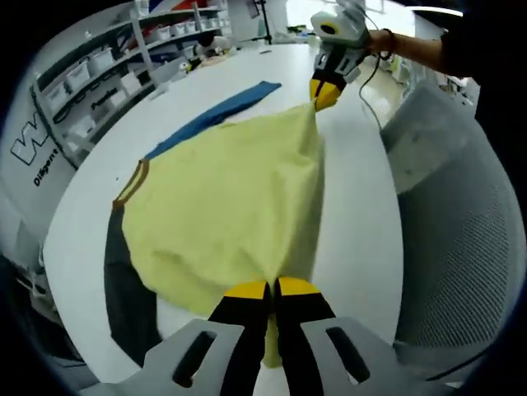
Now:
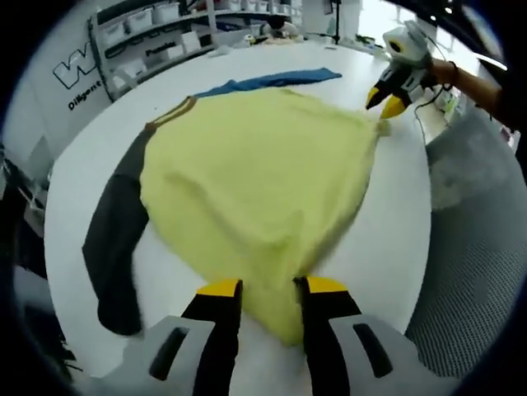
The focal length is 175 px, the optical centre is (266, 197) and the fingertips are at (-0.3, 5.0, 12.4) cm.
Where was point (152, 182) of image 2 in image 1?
[141, 260]
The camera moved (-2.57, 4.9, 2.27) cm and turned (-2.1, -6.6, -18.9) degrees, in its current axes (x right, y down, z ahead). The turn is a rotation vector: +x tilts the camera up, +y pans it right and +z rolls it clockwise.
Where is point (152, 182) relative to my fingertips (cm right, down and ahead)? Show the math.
Same point in image 1: (141, 260)
Lens distortion: too large to triangulate
Estimated depth ≈ 18.4 cm
Right of the camera ≈ -14.2 cm
Down from the camera ≈ -1.9 cm
Offset = (right, down, depth) − fingertips = (-14.2, -1.9, 18.4) − (-0.3, 5.0, 12.4) = (-13.9, -6.9, 6.0) cm
If I closed now, would that point be between the fingertips? no
